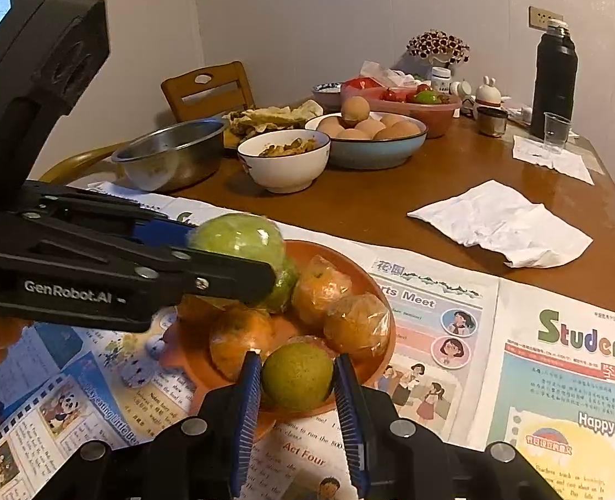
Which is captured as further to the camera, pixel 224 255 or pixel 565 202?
pixel 565 202

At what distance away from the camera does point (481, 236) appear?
29.8 centimetres

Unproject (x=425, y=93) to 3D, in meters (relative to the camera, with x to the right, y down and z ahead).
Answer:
(0.220, -0.295, 0.556)

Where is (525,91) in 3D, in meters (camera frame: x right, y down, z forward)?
(0.705, -0.534, 0.843)

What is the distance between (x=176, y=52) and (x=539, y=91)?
51.92 inches

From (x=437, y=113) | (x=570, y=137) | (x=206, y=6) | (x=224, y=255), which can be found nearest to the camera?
(x=224, y=255)

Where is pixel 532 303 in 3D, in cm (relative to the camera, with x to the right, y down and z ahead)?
(18.0, 3.9, 22.4)

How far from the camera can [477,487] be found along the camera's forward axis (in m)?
0.06

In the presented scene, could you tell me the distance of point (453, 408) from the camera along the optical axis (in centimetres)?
16.8

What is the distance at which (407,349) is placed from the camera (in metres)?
0.21

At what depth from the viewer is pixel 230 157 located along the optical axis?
0.55 m

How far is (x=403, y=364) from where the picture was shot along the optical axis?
19.8 centimetres

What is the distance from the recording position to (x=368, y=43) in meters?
1.01

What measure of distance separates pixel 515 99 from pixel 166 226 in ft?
3.78

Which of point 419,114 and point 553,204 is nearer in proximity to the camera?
point 553,204

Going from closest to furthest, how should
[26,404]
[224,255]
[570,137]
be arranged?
[224,255] < [26,404] < [570,137]

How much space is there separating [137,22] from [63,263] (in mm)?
1388

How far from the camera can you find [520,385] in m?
0.17

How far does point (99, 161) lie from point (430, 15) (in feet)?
4.02

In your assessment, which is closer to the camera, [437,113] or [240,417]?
[240,417]

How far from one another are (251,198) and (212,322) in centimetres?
23.6

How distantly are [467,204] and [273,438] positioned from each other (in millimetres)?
323

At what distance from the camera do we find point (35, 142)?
9.6cm
